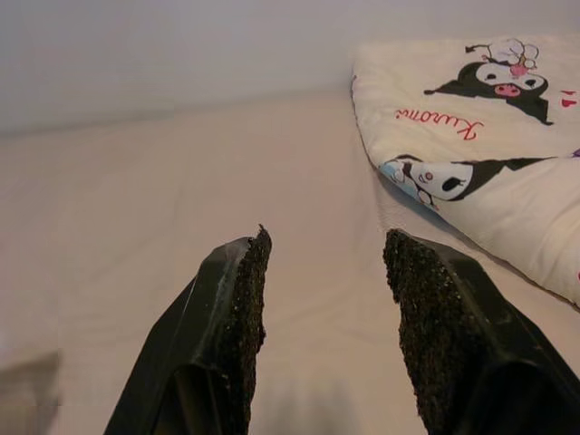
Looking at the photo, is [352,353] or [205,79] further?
[205,79]

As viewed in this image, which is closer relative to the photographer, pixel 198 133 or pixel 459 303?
pixel 459 303

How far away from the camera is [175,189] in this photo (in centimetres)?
68.1

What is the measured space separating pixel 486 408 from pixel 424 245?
36 mm

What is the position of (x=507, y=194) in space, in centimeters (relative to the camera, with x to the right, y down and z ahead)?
(26.1, -2.5, 43.8)

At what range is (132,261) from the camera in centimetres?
55.0

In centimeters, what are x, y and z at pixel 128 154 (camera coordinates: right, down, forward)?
(-34.2, -12.9, 78.2)

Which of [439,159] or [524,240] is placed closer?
[524,240]

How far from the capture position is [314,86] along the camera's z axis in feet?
2.854

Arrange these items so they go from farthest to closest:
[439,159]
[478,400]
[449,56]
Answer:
1. [449,56]
2. [439,159]
3. [478,400]

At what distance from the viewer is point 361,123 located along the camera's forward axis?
717 millimetres

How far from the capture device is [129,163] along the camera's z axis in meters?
0.761

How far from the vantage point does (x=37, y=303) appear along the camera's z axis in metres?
0.507

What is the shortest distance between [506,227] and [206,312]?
463mm

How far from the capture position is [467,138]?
59.8cm

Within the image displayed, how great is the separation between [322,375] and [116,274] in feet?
1.080

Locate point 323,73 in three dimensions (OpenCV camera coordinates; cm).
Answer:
(7.9, -32.9, 85.3)

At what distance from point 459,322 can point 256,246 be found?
0.156ft

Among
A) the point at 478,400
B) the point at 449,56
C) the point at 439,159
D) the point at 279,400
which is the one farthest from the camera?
the point at 449,56

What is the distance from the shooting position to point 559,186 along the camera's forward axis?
424 millimetres

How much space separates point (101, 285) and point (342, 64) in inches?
26.46

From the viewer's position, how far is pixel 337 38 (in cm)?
81.3

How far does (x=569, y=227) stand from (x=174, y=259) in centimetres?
50.3
